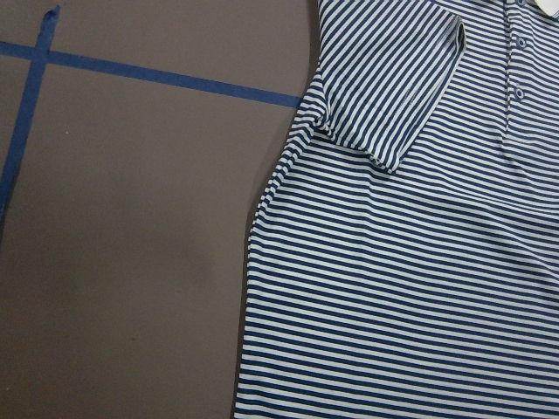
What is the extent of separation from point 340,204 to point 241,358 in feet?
0.437

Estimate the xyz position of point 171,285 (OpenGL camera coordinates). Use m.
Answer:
(-0.074, -0.051, -0.278)

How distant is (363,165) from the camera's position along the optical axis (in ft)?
1.061

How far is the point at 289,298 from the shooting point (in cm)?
29.1

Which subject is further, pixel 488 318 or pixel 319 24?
pixel 319 24

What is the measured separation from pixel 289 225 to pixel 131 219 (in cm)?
11.2

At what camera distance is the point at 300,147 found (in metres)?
0.307

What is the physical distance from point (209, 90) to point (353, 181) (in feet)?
0.432

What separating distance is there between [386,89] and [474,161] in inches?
3.83

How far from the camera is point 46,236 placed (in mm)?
268

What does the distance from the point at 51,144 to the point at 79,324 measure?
0.124m

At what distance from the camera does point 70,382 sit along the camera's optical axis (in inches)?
10.02

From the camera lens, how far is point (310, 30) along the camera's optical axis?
13.44 inches

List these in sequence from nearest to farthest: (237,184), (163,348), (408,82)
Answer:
1. (163,348)
2. (237,184)
3. (408,82)

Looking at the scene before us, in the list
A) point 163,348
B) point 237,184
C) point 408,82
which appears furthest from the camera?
point 408,82

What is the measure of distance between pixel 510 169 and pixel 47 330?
37.6 cm

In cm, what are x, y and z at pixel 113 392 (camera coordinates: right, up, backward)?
(-10.6, -11.5, -25.8)

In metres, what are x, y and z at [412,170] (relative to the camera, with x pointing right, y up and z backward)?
(0.108, 0.034, -0.331)

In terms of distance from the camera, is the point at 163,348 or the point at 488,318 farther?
the point at 488,318

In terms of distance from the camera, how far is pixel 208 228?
291mm

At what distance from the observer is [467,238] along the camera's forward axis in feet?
1.080

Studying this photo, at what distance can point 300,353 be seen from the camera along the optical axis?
11.23 inches

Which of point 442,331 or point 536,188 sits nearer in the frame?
point 442,331
